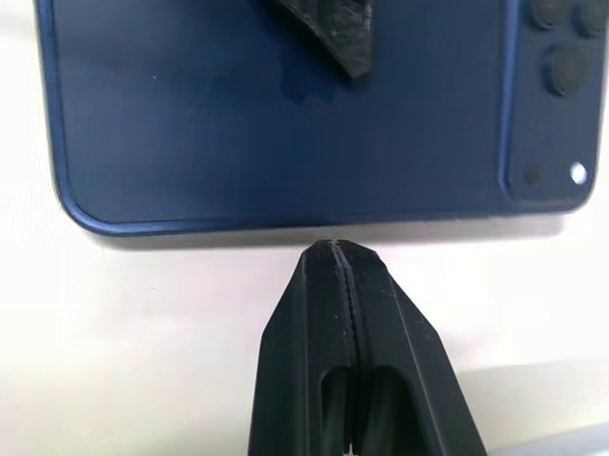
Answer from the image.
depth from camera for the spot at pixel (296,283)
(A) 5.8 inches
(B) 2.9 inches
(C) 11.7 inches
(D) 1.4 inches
B

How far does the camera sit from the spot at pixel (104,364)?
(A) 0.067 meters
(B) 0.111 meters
B

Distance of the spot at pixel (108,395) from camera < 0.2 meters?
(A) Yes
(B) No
A

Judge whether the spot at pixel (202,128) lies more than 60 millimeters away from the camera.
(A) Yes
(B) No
A

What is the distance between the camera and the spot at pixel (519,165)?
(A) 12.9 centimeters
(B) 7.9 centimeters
A

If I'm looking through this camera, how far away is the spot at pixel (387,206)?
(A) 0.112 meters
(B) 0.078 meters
A

